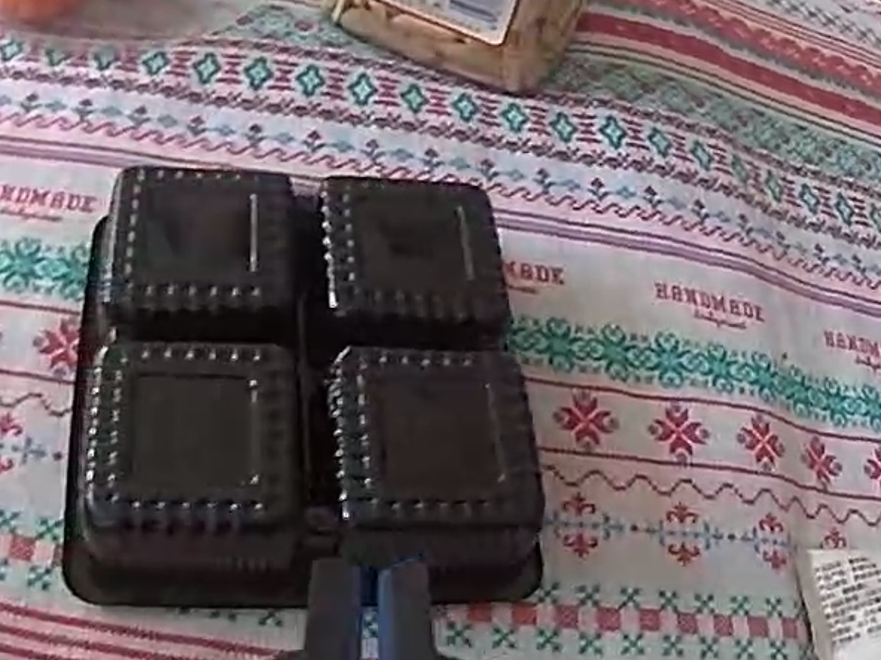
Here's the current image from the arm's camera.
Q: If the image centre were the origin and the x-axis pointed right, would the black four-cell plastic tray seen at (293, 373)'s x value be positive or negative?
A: negative
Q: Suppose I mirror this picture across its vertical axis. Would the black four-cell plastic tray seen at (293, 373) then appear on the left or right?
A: right
